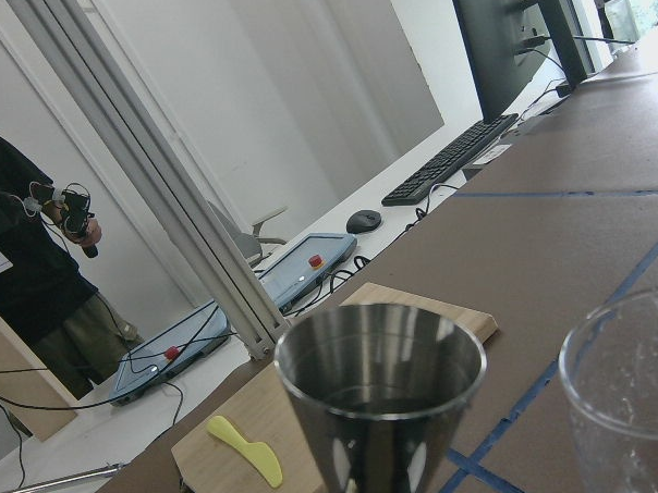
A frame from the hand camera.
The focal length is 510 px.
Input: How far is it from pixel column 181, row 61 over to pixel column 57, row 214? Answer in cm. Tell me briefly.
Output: Pixel column 181, row 61 and pixel column 57, row 214 sit about 144 cm from each other.
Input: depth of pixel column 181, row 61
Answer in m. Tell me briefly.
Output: Looking through the camera, pixel column 181, row 61 is about 2.49 m away.
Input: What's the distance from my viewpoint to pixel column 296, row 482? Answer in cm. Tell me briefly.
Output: The range from the camera to pixel column 296, row 482 is 44 cm.
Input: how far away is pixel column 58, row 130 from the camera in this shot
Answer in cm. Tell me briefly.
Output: From the viewpoint of this photo, pixel column 58, row 130 is 227 cm away.
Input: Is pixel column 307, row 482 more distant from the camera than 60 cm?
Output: no
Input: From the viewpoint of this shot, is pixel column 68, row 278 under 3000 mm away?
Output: yes
